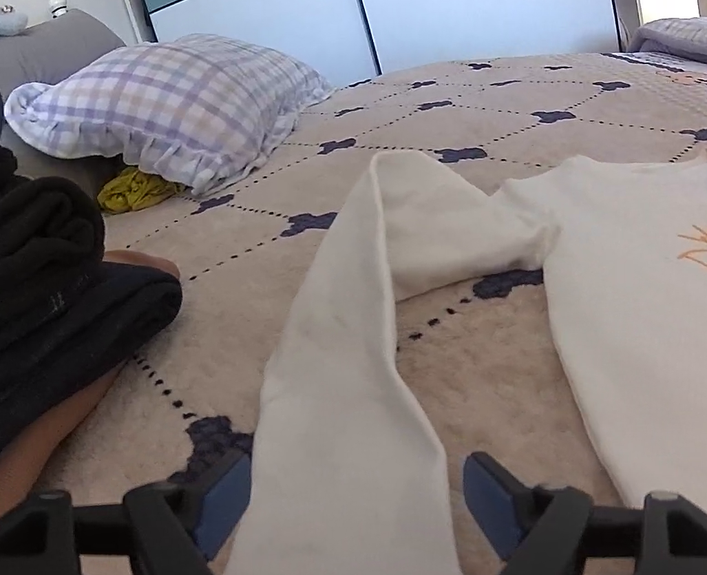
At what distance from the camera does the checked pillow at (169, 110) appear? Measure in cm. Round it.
70

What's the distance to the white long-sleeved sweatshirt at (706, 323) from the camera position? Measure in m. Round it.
0.22

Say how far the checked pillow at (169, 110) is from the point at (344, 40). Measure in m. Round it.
1.13

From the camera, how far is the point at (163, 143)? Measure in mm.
702

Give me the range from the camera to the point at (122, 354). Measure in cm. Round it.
30

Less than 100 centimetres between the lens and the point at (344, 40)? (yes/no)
no

